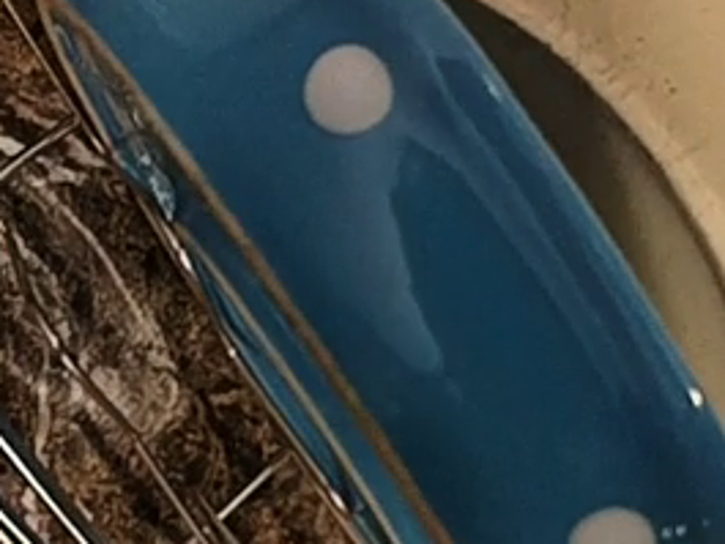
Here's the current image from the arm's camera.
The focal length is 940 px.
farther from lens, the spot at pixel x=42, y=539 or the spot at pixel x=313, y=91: the spot at pixel x=42, y=539
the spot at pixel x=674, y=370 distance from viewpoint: 7.9 centimetres
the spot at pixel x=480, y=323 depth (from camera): 7.9 centimetres
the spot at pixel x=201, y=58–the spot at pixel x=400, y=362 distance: 3.6 centimetres
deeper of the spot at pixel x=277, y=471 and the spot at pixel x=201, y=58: the spot at pixel x=277, y=471
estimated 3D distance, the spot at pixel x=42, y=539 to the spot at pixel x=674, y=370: 21.1 centimetres
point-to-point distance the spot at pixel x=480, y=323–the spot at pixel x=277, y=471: 22.0 centimetres
